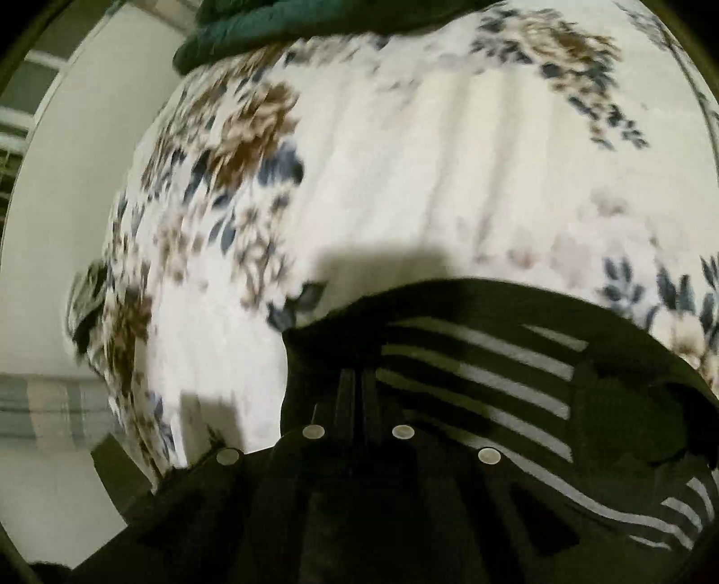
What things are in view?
A floral bedsheet, a black striped cloth item, a dark green fabric item at the top, and the dark gripper at the bottom.
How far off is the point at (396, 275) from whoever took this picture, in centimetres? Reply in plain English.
I'd say 11.6 cm.
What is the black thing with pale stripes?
a piece of dark striped fabric, likely clothing
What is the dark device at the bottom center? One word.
Gripper
